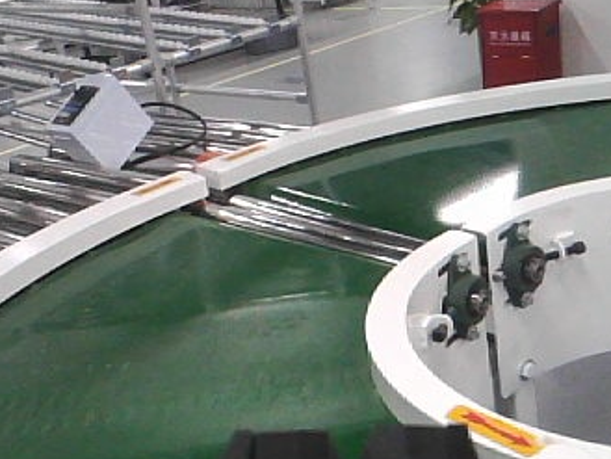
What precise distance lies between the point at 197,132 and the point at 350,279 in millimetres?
914

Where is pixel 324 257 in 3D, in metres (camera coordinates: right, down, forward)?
(0.023, 0.034, 1.107)

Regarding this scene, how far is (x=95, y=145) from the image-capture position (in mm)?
1720

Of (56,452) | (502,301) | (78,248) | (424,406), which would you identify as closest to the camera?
(424,406)

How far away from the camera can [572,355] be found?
1132mm

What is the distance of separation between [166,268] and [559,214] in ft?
1.59

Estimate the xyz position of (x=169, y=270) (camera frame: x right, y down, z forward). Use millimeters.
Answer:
(-167, 51, 1139)

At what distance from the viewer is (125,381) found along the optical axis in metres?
0.90

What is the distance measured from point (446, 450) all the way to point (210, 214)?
120.7 cm

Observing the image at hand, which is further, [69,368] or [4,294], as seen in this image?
[4,294]

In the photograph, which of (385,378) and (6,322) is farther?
(6,322)

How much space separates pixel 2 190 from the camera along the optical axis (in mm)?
1743

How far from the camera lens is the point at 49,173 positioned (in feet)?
5.80

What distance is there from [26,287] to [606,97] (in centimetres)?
98.4

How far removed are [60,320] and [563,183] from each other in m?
0.67

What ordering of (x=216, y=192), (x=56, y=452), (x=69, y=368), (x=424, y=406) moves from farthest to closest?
(x=216, y=192), (x=69, y=368), (x=56, y=452), (x=424, y=406)

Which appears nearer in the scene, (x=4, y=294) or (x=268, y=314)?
(x=268, y=314)

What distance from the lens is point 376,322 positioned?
2.795ft

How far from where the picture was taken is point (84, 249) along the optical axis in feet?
4.02

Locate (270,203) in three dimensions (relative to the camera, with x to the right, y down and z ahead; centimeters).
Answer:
(-4.9, -3.7, 130.6)

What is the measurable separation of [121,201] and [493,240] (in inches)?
21.41

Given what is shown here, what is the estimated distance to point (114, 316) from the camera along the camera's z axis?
1.04 m

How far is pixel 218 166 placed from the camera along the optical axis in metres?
1.39
